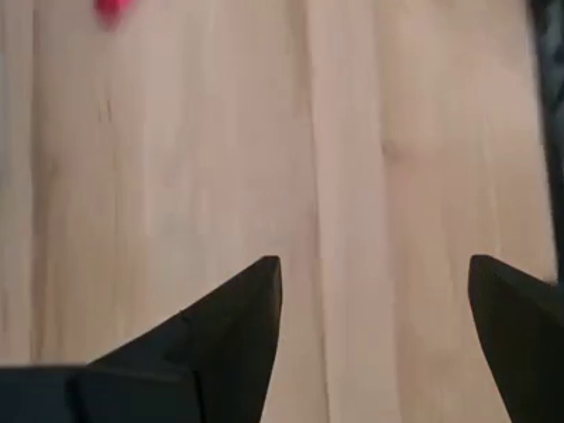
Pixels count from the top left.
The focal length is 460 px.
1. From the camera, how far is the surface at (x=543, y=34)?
33.9 centimeters
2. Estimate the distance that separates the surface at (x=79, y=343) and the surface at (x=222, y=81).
14.5 centimeters
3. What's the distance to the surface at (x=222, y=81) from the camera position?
25.0 centimeters
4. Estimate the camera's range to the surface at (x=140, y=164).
23.2 centimeters
